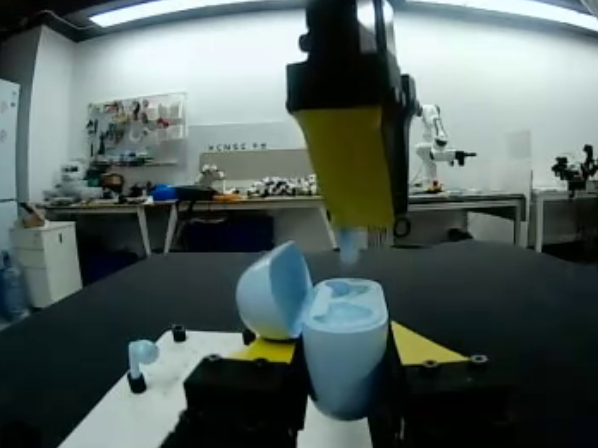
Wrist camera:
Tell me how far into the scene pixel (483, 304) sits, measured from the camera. Maybe 33.7 centimeters.
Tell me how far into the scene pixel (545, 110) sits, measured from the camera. Maybe 281.1 centimeters.
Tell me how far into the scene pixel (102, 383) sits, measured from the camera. Maybe 21.6 centimeters.
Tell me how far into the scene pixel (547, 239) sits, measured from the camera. Maybe 294.4 centimeters.
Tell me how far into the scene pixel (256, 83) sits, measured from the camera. Maybe 304.3 centimeters.
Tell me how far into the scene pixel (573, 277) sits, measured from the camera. Maybe 36.6 centimeters.
